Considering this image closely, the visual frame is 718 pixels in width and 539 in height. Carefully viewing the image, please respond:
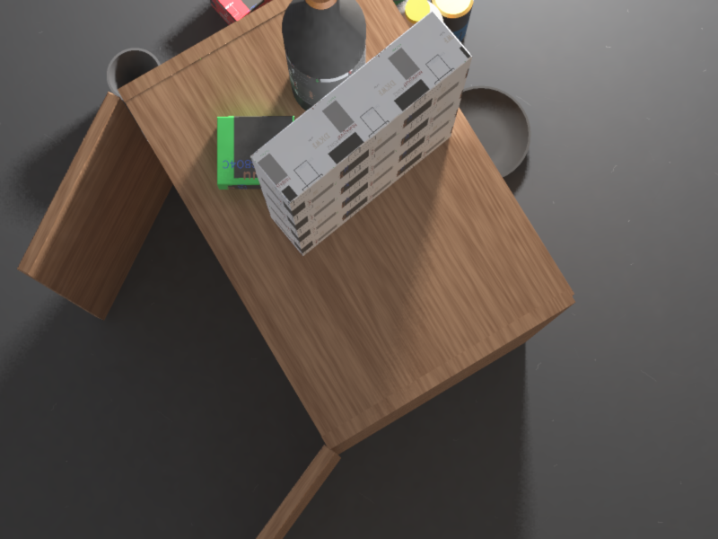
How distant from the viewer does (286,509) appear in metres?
1.45

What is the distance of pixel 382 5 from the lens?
152.3 centimetres

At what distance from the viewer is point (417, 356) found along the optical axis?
1.47 metres

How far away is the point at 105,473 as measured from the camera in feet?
6.23

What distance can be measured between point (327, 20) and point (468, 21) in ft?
2.48

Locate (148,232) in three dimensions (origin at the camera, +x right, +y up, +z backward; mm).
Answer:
(-276, 49, -1939)

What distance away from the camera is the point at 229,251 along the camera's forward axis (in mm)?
1488

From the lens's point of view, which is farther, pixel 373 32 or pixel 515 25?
pixel 515 25

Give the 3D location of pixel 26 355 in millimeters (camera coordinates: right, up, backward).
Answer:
(-432, -111, -1921)

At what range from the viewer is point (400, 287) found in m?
1.48

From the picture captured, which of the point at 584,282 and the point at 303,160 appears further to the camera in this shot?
the point at 584,282

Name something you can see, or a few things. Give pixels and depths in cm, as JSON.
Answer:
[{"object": "box", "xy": [363, 134], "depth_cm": 120.6}]

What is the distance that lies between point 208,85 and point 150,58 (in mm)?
391

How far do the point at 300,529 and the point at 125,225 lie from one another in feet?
1.47

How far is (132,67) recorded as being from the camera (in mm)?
1915

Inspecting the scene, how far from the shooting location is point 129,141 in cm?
162.9

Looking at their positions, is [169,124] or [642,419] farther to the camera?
[642,419]

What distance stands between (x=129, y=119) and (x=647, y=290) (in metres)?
0.74
